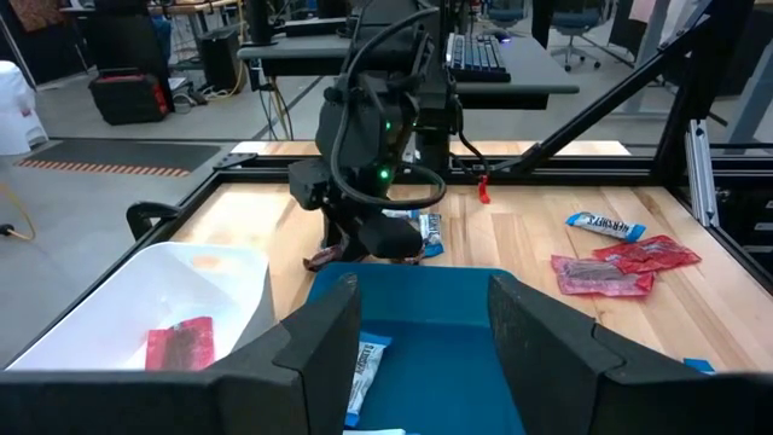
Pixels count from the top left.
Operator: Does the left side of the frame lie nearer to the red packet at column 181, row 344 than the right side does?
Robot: yes
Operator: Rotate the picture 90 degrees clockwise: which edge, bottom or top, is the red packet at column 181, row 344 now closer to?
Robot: top
